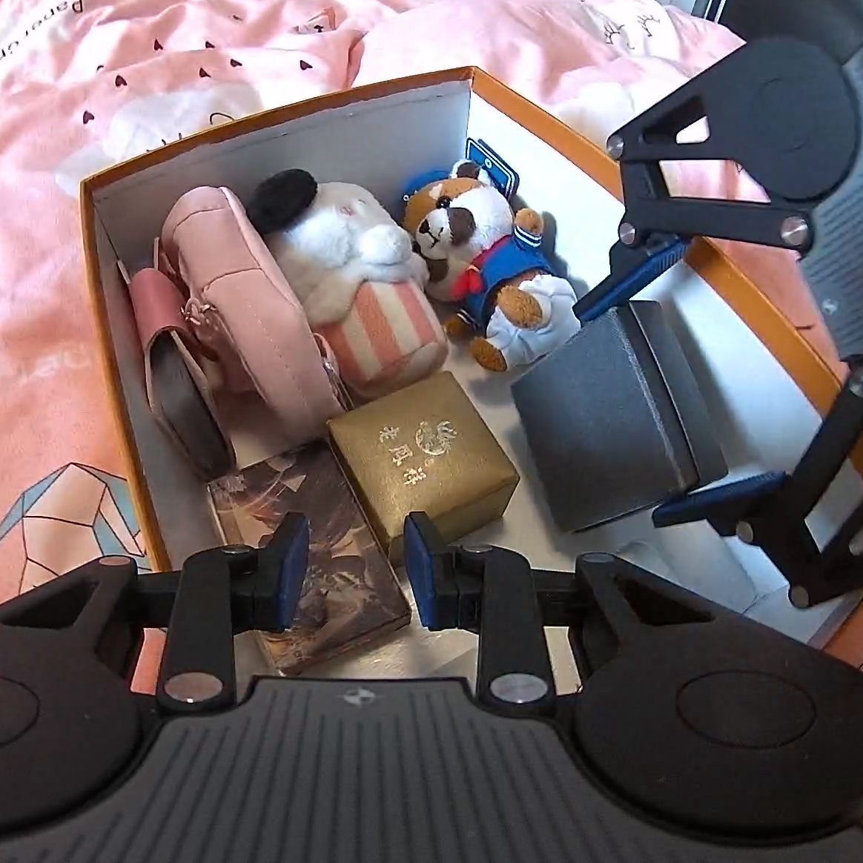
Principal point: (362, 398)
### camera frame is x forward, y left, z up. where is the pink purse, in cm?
(21.0, 4.3, 3.4)

